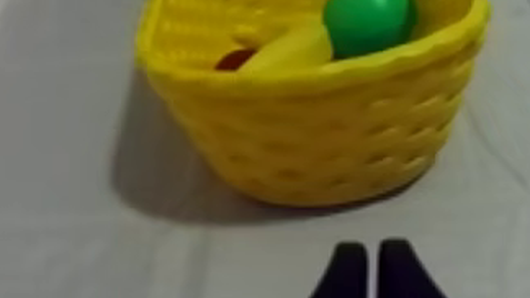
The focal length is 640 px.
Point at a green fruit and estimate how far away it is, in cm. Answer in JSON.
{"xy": [368, 12], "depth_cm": 40.8}
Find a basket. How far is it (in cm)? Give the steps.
Location: (313, 125)
Endpoints: (136, 45), (481, 45)
Apparent size = 481 - 136 = 345 px
Physical size ≈ 17.4 cm
Distance from the camera = focal length · physical size / apparent size = 640 · 17.4 / 345 = 32.3 cm
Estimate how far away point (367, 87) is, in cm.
28.9
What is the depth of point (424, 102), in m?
0.311
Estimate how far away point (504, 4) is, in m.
0.504
